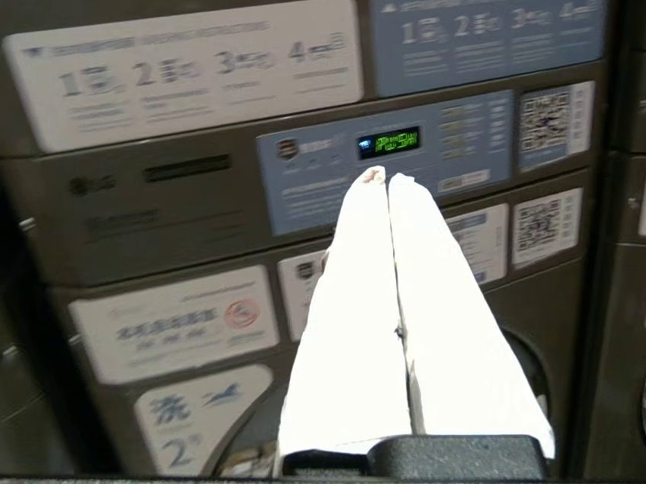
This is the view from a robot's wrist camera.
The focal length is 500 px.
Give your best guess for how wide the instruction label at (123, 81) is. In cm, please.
9.6 centimeters.
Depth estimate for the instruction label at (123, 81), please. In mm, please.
418 millimeters.
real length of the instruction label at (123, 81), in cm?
29.1 centimeters.
